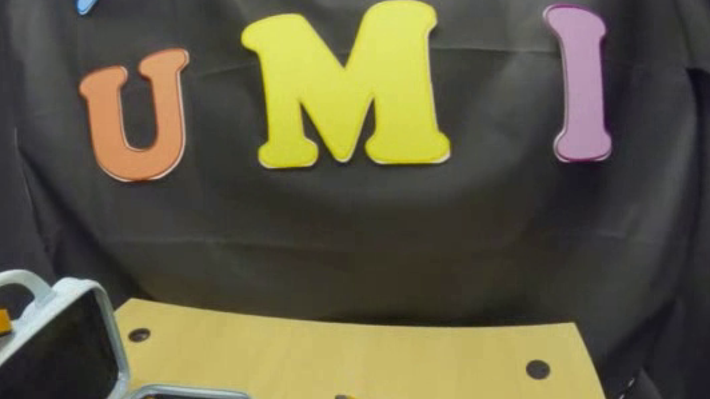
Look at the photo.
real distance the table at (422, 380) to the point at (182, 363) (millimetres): 457
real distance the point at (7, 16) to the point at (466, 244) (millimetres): 1527
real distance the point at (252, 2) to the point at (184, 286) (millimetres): 765
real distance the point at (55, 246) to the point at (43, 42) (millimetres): 737
